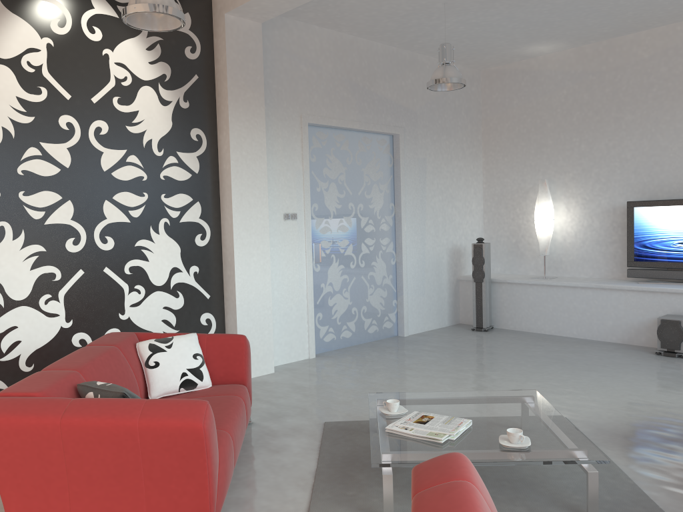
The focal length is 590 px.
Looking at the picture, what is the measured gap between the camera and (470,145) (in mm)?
8170

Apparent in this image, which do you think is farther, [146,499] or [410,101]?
[410,101]

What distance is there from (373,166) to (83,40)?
11.3ft

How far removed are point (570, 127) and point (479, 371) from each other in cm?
364

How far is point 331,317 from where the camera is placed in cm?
658

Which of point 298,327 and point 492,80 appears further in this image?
point 492,80

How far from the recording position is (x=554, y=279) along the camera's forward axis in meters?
7.32

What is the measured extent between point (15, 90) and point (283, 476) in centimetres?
332

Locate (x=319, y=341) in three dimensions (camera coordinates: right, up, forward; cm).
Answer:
(-24, -93, 647)

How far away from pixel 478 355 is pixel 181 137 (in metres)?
3.64

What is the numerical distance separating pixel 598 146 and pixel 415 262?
2614 mm

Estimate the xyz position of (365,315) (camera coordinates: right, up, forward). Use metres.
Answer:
(0.29, -0.70, 6.95)

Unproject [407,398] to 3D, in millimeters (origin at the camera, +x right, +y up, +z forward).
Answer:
(418, -906, 3763)

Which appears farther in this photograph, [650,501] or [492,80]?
[492,80]

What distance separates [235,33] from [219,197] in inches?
58.3

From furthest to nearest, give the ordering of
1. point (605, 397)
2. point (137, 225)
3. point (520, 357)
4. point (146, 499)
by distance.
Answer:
1. point (520, 357)
2. point (137, 225)
3. point (605, 397)
4. point (146, 499)

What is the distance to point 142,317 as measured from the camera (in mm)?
4985

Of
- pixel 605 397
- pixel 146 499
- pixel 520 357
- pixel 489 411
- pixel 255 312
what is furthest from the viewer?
pixel 520 357

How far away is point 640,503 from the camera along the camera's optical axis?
9.47 feet

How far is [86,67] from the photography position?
4629mm

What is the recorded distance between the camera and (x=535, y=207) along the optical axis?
24.6ft

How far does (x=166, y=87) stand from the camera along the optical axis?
5.09 metres

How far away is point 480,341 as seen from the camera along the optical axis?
6884mm
